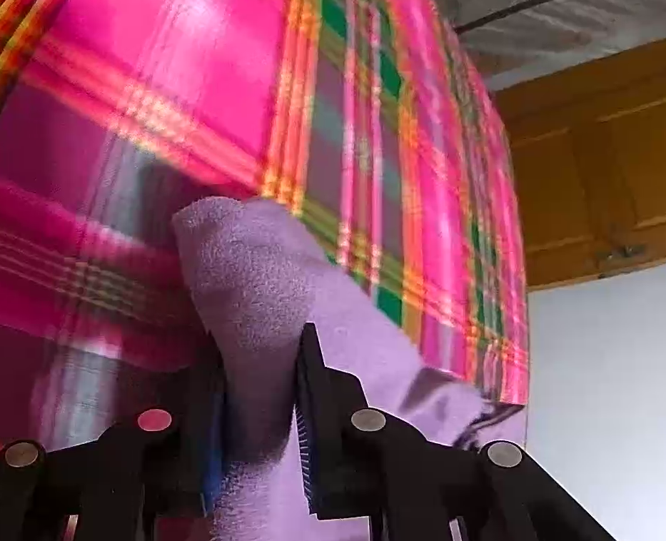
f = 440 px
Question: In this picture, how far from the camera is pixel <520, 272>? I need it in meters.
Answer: It's about 0.663 m away.

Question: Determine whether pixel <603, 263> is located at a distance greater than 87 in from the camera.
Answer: No.

